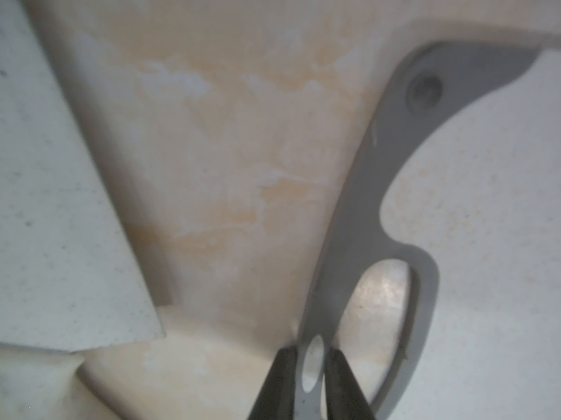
Query: How far is the spot at <277, 165> from me, looking through this camera, in centimeters?
Result: 6.2 centimetres
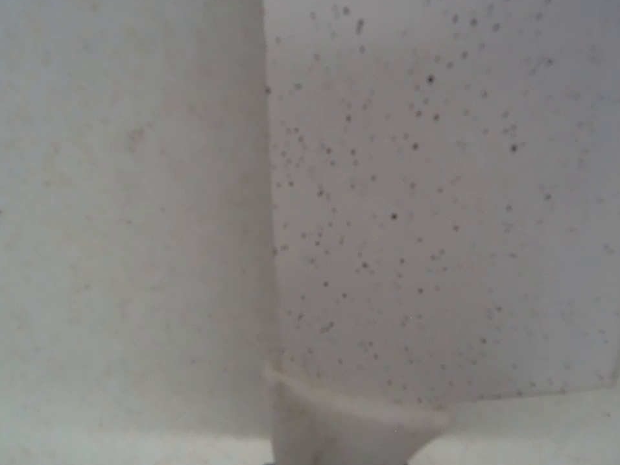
Query: How far is the spot at <141, 23> from me, looking through this camera, in centimeters?
Result: 7.3 centimetres
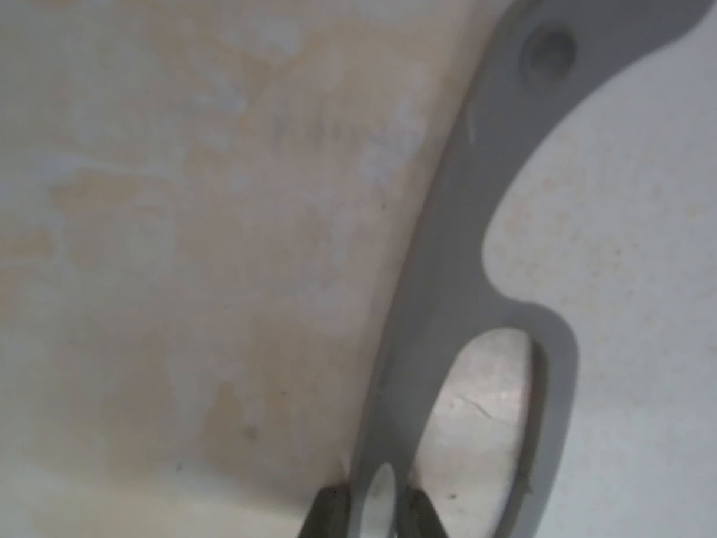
Query: How far is the spot at <156, 332> from me, looking through this camera, in centimeters?
Result: 7.1 centimetres
